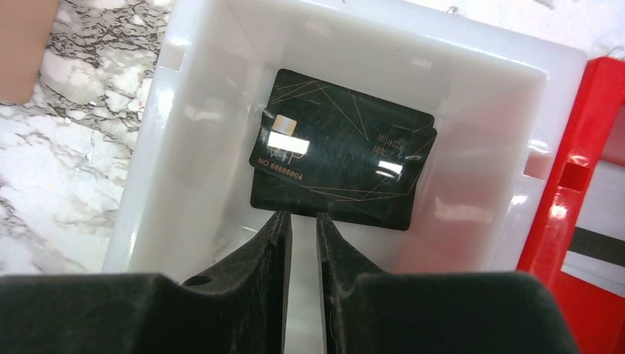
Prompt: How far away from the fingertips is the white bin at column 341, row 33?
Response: 0.081 meters

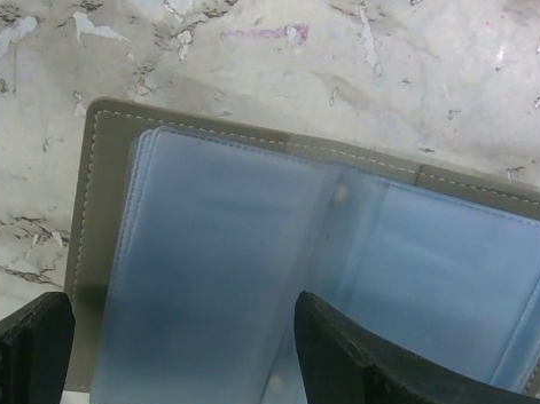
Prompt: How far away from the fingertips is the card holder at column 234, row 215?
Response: 0.031 meters

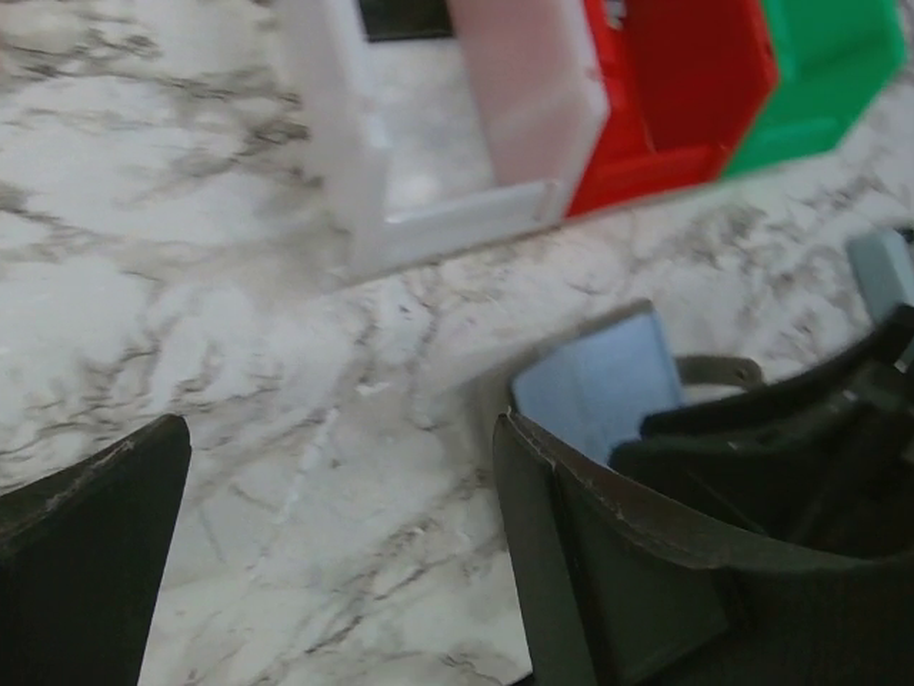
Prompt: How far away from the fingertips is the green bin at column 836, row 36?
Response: 0.437 meters

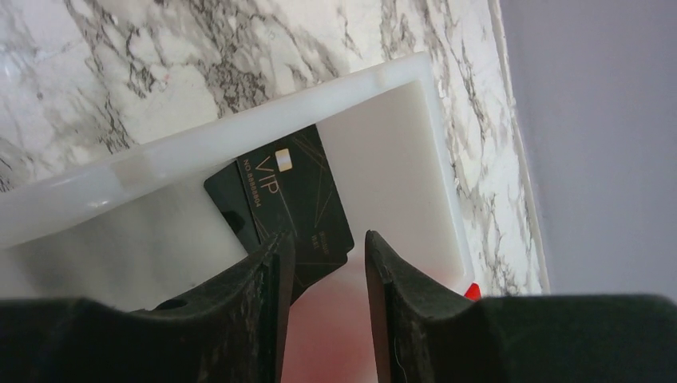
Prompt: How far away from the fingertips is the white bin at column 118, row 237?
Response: 0.086 meters

